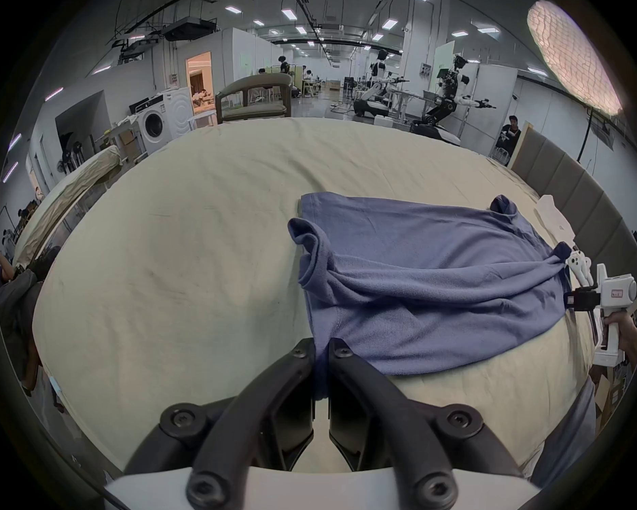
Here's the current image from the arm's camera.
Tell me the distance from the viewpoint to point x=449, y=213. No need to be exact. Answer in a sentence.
From where the picture was taken, point x=449, y=213 is about 11 in away.
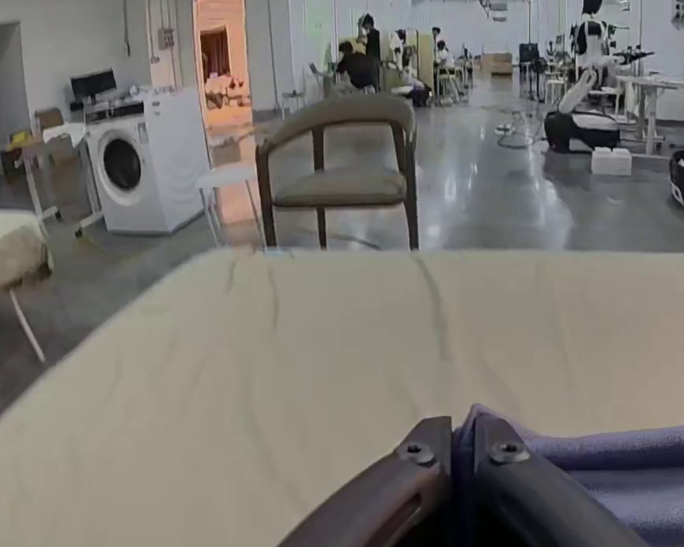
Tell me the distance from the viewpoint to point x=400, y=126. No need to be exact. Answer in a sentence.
From where the picture was taken, point x=400, y=126 is about 66 in away.
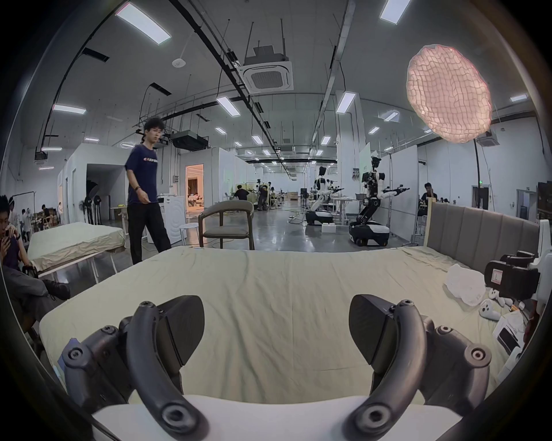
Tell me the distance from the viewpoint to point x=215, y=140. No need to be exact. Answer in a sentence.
From where the picture was taken, point x=215, y=140 is about 293 in away.
